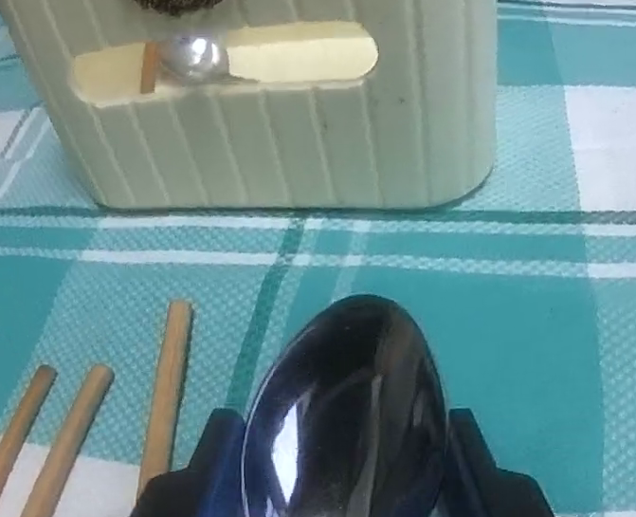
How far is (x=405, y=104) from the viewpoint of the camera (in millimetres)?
155

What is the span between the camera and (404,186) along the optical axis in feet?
0.579

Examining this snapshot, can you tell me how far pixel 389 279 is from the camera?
16.6 cm

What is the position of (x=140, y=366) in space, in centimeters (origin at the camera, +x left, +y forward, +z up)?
(5.1, 15.9, -3.1)

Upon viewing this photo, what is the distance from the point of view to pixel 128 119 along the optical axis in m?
0.176

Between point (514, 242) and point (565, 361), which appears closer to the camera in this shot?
point (565, 361)

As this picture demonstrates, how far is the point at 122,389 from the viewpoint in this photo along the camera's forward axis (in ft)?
0.508

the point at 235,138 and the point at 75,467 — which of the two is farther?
the point at 235,138

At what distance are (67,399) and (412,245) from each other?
0.369 ft

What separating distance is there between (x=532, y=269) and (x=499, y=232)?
1.8 centimetres

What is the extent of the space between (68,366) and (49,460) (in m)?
0.034

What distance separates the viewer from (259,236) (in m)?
0.187

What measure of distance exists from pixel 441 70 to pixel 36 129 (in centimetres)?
21.9

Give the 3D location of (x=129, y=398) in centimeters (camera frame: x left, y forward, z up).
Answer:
(5.2, 15.2, -3.8)

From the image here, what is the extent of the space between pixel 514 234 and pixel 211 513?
0.123 meters

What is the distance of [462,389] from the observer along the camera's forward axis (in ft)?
0.453

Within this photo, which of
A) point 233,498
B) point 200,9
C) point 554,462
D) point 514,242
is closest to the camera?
point 233,498

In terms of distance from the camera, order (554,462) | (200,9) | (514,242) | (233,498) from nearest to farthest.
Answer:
1. (233,498)
2. (554,462)
3. (200,9)
4. (514,242)

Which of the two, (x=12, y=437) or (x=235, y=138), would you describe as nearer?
(x=12, y=437)

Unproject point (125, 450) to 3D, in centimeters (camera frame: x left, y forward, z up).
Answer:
(5.1, 14.1, -5.0)

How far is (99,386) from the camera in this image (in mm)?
154

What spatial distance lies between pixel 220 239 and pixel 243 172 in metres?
0.023

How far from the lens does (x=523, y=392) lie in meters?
0.134
